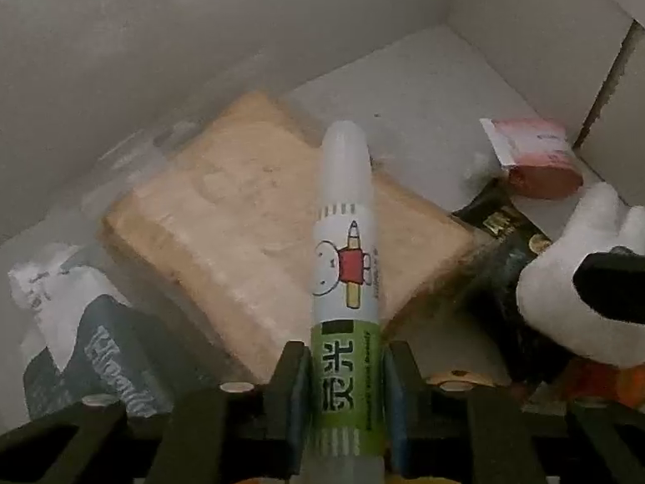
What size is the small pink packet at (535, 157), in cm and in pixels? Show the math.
Actual span ≈ 3.6 cm
Edge pixels: (519, 119), (553, 199)
Span in pixels = √((553 − 519)² + (199 − 119)²) = 87 px
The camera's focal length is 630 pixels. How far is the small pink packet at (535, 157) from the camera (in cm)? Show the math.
Distance from the camera = focal length × actual span / span in pixels = 630 × 3.6 / 87 = 26.1 cm
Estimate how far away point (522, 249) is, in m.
0.212
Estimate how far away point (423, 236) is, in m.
0.188
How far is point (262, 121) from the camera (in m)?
0.226
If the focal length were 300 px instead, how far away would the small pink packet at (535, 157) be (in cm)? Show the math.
Distance from the camera = focal length × actual span / span in pixels = 300 × 3.6 / 87 = 12.4 cm
